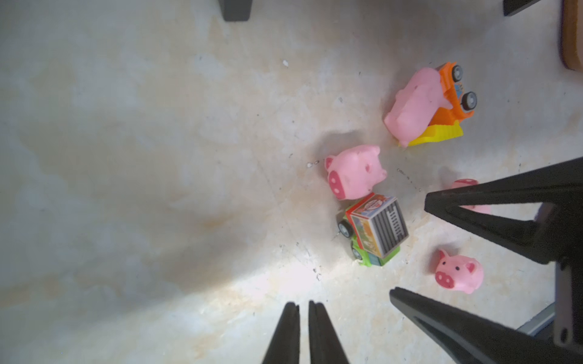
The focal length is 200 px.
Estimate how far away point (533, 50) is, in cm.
23.4
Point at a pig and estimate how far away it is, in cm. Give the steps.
Location: (460, 271)
Opposite edges: (453, 290), (463, 256)
Apparent size = √((463 − 453)² + (290 − 256)²) = 35 px
True size ≈ 3.1 cm
Distance from the camera = focal length × true size ÷ apparent size = 200 × 3.1 ÷ 35 = 17.7 cm
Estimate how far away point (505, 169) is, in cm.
23.0
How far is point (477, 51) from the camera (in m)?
0.199
